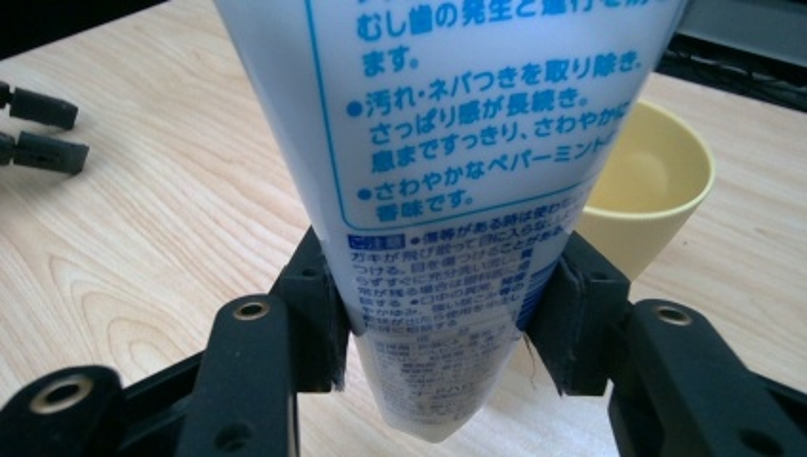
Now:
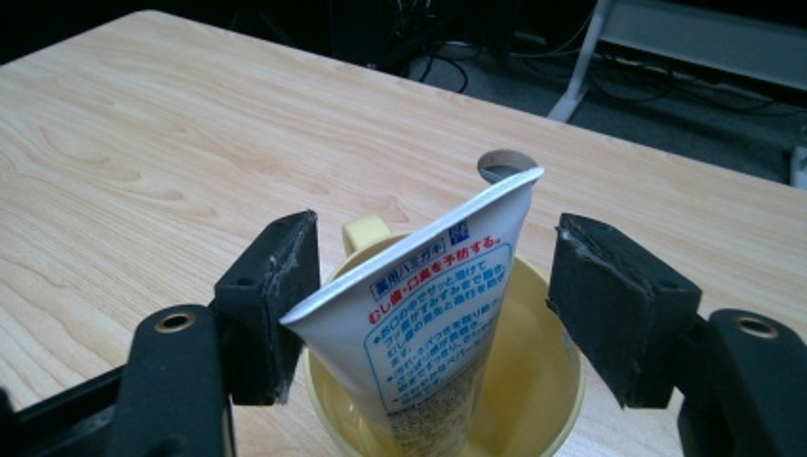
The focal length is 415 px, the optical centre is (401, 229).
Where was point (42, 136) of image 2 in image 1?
[196, 57]
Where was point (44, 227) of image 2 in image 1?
[209, 121]
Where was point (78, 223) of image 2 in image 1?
[235, 120]
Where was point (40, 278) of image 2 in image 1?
[212, 155]
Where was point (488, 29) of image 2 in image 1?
hidden
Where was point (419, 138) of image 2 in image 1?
hidden
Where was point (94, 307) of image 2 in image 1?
[257, 177]
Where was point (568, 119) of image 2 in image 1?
hidden
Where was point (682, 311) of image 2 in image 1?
on the gripper
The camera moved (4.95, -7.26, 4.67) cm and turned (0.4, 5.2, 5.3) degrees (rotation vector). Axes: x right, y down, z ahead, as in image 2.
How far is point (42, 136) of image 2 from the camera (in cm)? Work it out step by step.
Same point in image 1: (196, 57)
Lens distortion: small
With the camera's turn undone = (196, 57) rotated by (-0.4, -5.2, -5.3) degrees = (131, 74)
Parallax in x = 131 - 42 = 89 px
Pixels from centre = 131 - 401 = -270 px
Depth = (focal length · move right - pixels from centre · move ahead) / parallax = (415 · 4.95 - (-270) · 4.67) / 89 = (2054.25 - (-1260.9)) / 89 = 3315.15 / 89 = 37.2 cm
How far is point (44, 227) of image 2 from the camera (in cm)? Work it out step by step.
Same point in image 1: (209, 121)
Lens distortion: small
With the camera's turn undone = (209, 121) rotated by (-0.4, -5.2, -5.3) degrees = (152, 140)
Parallax in x = 152 - 44 = 108 px
Pixels from centre = 152 - 401 = -249 px
Depth = (focal length · move right - pixels from centre · move ahead) / parallax = (415 · 4.95 - (-249) · 4.67) / 108 = (2054.25 - (-1162.83)) / 108 = 3217.08 / 108 = 29.8 cm
